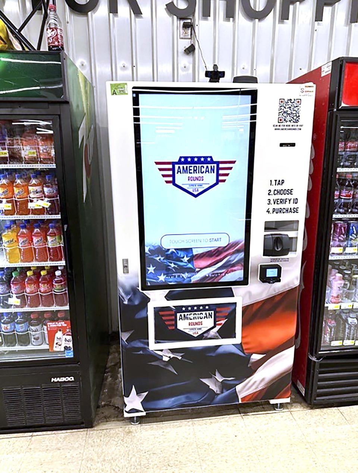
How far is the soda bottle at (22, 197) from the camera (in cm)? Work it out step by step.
Endpoints: (20, 174), (21, 215)
Real span ≈ 24.3 cm
Span in the image = √((21 - 20)² + (215 - 174)²) = 41 px
Focal length ≈ 330 px
Distance from the camera = focal length · real span / span in the image = 330 · 24.3 / 41 = 195.6 cm
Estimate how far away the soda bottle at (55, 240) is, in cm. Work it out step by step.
Endpoints: (52, 223), (56, 261)
Real span ≈ 23.7 cm
Span in the image = √((56 - 52)² + (261 - 223)²) = 38 px
Distance from the camera = focal length · real span / span in the image = 330 · 23.7 / 38 = 205.8 cm
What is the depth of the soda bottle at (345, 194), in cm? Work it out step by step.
Endpoints: (349, 174), (343, 213)
Real span ≈ 26.3 cm
Span in the image = √((349 - 343)² + (213 - 174)²) = 39 px
Distance from the camera = focal length · real span / span in the image = 330 · 26.3 / 39 = 222.5 cm
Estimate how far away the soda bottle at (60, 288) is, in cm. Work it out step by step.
Endpoints: (58, 269), (61, 306)
Real span ≈ 23.9 cm
Span in the image = √((61 - 58)² + (306 - 269)²) = 37 px
Distance from the camera = focal length · real span / span in the image = 330 · 23.9 / 37 = 213.2 cm
